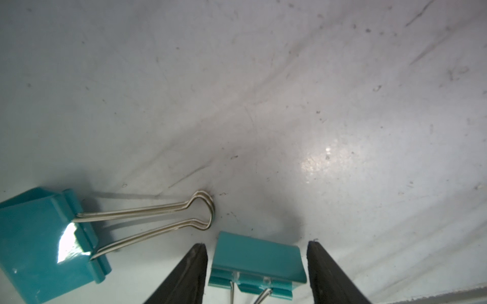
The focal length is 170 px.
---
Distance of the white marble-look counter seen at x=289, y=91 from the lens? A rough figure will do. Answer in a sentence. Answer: I'd estimate 78 mm.
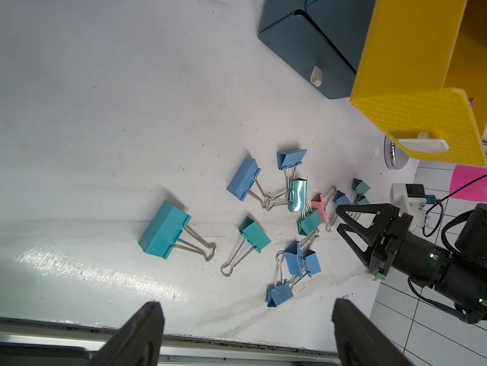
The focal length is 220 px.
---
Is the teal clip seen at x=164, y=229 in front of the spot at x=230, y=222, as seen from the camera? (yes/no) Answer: Yes
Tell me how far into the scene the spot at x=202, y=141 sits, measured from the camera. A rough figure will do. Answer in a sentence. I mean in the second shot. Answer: The camera is 267 mm from the spot at x=202, y=141.
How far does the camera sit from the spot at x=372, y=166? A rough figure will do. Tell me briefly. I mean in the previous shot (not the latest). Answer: 90 mm.
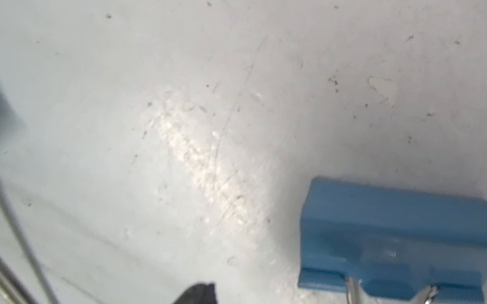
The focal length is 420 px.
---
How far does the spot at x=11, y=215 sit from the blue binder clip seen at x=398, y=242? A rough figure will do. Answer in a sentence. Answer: It comes to 111 mm.
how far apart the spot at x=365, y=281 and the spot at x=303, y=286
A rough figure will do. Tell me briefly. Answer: Approximately 17 mm.
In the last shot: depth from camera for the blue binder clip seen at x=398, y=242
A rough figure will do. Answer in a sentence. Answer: Its depth is about 104 mm.
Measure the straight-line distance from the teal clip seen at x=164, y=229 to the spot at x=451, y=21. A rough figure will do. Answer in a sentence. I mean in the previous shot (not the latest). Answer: I get 270 mm.
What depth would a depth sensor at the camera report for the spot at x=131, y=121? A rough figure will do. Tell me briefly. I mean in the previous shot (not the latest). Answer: 217 mm, roughly.
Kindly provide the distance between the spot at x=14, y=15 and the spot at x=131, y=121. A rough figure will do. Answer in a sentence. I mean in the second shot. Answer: The distance is about 98 mm.
